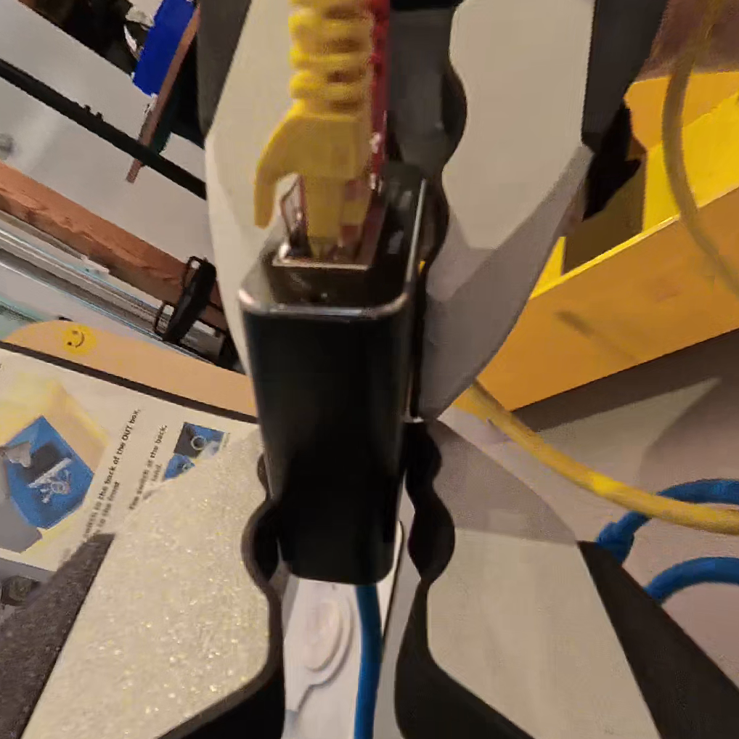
**Please tell me the depth of the black switch at (x=324, y=416) as seen from the camera. Reply in plain English.**
Depth: 8.5 cm.

**Tell me which of the point at (x=11, y=34) and the point at (x=615, y=128) is more distant from the lens. Reply in plain English.**
Looks like the point at (x=11, y=34).

**Could you figure out which of the point at (x=24, y=612) and the point at (x=505, y=40) is farther away? Reply in plain English.**
The point at (x=505, y=40) is the farther one.

**Would the point at (x=38, y=520) be more than 24 cm from the camera in this shot? Reply YES or NO.**
YES.

**I need the actual distance from the black switch at (x=324, y=416) to the point at (x=11, y=34), not the on-screen one. Reply in plain English.**
About 642.1 cm, straight-line.

**What's the as-the-crow-flies distance from the point at (x=38, y=520) to the point at (x=24, y=612)? Reply in plain English.**
36.5 cm or so.

